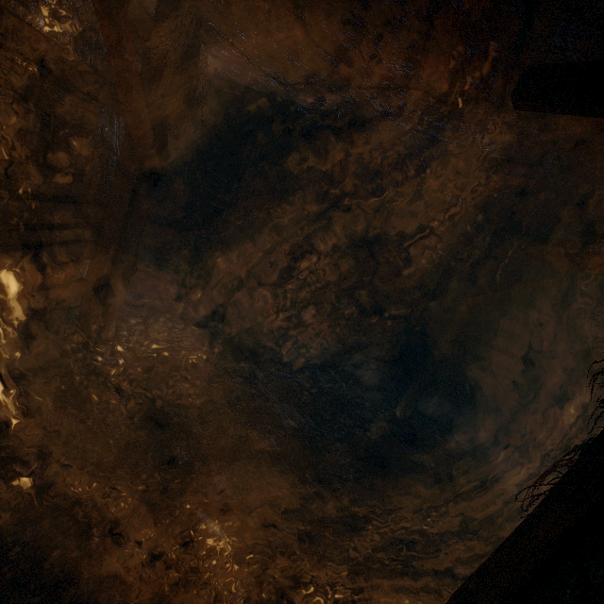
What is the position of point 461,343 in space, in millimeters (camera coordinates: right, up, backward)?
(3222, -846, -6082)

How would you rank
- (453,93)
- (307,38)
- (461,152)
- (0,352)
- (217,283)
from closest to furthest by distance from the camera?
1. (453,93)
2. (307,38)
3. (0,352)
4. (461,152)
5. (217,283)

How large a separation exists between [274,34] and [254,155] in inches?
99.1

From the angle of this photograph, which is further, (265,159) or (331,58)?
(265,159)

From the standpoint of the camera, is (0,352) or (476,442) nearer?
(0,352)

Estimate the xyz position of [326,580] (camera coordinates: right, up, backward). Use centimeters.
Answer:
(23, -262, -284)

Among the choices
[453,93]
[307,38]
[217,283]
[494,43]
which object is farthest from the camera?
[217,283]

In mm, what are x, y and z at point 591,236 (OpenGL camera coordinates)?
(3970, 900, -4145)

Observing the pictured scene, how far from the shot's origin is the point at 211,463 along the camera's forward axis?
334cm

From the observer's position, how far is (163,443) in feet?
10.8

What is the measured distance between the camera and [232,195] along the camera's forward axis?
576 centimetres

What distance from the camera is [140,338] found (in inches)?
205

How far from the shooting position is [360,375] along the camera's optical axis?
6.97 meters

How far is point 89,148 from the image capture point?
11.4 feet

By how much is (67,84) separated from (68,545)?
3786mm

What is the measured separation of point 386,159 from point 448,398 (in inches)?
209

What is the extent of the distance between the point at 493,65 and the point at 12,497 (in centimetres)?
509

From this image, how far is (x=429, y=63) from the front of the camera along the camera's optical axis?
8.09 feet

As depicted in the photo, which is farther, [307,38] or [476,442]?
[476,442]

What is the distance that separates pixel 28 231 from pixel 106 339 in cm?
220

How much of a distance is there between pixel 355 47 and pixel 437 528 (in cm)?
553

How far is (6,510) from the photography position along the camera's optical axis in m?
2.40

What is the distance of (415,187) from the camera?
17.3 feet
